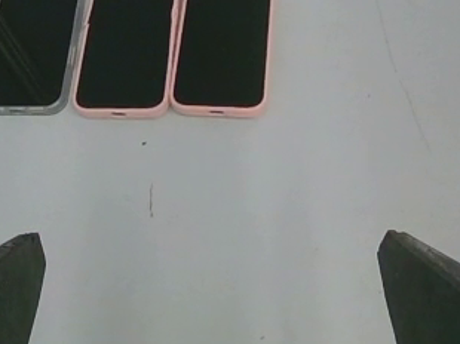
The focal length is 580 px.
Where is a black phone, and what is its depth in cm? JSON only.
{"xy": [129, 30], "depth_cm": 47.3}
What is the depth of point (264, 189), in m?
0.416
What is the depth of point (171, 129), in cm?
44.2
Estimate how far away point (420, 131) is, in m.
0.429
